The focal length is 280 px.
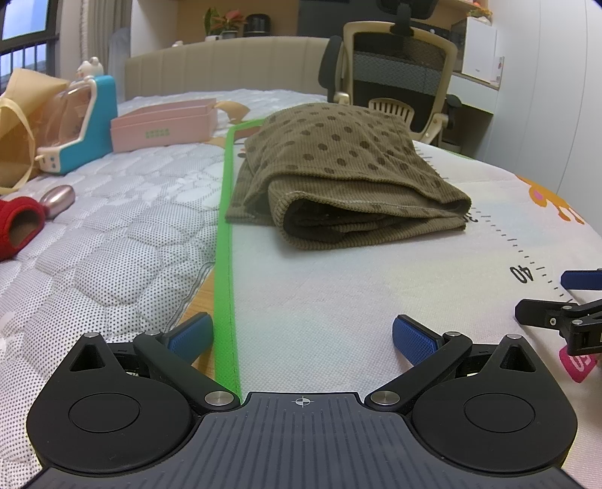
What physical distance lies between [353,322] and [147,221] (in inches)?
7.94

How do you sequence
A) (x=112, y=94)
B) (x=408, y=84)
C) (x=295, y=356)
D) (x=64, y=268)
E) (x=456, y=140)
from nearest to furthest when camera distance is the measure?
(x=295, y=356) < (x=64, y=268) < (x=112, y=94) < (x=408, y=84) < (x=456, y=140)

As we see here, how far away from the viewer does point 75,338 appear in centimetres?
12.7

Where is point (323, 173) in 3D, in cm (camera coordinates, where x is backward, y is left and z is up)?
(-22.1, -1.8, 6.1)

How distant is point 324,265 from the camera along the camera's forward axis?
7.78 inches

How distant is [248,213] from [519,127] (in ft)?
4.58

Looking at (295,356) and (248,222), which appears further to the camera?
(248,222)

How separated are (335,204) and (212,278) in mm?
100

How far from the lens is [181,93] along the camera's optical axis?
139.8cm

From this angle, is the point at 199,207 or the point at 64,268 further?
the point at 199,207

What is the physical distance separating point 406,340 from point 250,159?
9.16 inches

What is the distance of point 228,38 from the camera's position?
134.2 cm

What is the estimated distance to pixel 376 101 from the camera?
40.79 inches

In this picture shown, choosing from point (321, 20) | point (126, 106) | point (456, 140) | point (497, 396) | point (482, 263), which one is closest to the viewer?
point (497, 396)

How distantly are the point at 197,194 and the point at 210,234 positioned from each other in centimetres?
8.1

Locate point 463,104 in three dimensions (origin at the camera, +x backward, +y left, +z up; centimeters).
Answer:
(-120.0, -89.6, 80.0)

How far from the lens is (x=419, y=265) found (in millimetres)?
203

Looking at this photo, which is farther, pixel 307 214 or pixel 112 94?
pixel 112 94

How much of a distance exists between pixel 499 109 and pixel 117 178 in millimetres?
1691

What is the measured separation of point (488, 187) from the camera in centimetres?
34.4

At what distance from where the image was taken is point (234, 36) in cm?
134.4

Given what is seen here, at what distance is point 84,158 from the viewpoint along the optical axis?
0.38 metres

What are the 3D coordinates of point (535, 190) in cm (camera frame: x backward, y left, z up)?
(-35.8, -41.4, 10.5)
